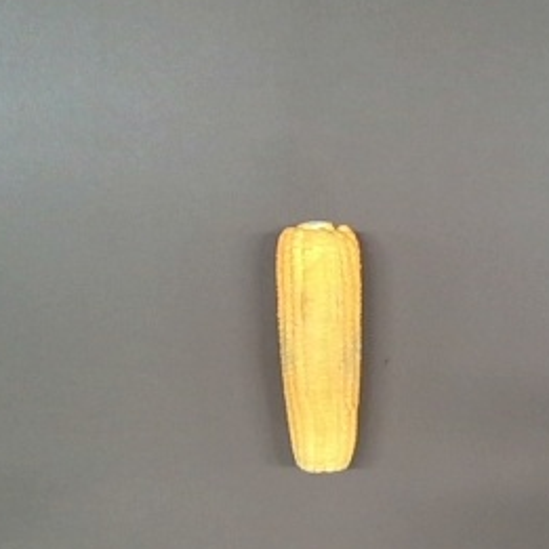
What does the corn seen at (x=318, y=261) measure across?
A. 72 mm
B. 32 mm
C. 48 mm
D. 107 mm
C. 48 mm
